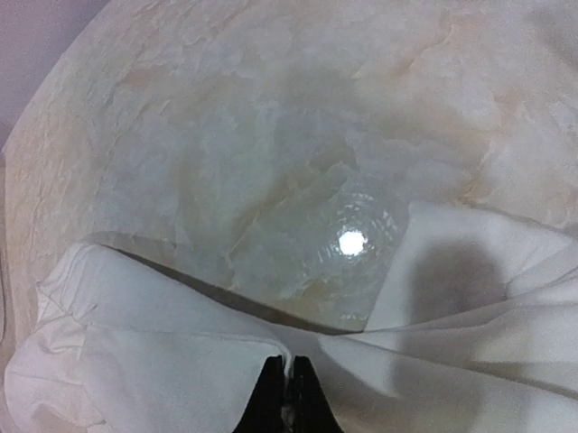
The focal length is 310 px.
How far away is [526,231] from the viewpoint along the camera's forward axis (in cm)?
9.7

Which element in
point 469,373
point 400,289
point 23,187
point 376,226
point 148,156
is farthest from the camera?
point 23,187

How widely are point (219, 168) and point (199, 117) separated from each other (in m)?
0.04

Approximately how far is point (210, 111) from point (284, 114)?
51mm

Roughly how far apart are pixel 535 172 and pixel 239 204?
150 millimetres

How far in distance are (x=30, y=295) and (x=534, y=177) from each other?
41.5 centimetres

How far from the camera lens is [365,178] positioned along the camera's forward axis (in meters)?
0.14

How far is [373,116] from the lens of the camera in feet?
0.47

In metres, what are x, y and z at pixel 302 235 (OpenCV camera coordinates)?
(0.007, 0.011, 0.145)

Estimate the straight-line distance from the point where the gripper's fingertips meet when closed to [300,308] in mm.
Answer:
48

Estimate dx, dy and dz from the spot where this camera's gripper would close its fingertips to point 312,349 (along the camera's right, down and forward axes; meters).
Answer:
(0.010, 0.000, 0.016)

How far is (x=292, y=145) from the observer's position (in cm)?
15.6

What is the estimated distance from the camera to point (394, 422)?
0.269 feet

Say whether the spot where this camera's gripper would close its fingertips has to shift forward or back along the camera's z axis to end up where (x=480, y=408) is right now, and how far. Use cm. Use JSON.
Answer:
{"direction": "back", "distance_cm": 2.2}

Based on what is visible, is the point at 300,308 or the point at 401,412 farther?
the point at 300,308

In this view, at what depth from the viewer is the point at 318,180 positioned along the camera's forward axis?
147mm

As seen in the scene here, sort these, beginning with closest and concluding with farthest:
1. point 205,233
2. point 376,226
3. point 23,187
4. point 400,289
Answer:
point 400,289 → point 376,226 → point 205,233 → point 23,187

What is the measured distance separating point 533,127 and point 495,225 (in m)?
0.06

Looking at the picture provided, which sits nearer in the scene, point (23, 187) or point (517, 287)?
point (517, 287)

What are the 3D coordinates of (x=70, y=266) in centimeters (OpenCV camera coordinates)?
(-16.5, 4.2, 19.3)

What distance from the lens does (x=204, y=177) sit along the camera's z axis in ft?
0.56

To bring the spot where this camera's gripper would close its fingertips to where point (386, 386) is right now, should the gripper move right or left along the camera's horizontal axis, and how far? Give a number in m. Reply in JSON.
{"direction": "right", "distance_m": 0.033}

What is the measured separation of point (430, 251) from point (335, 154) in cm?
6.5

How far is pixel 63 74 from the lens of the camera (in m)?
0.29

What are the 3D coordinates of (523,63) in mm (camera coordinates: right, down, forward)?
(127, -80, 118)

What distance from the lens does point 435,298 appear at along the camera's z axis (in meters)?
0.11

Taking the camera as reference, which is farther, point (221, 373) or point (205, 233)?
point (205, 233)
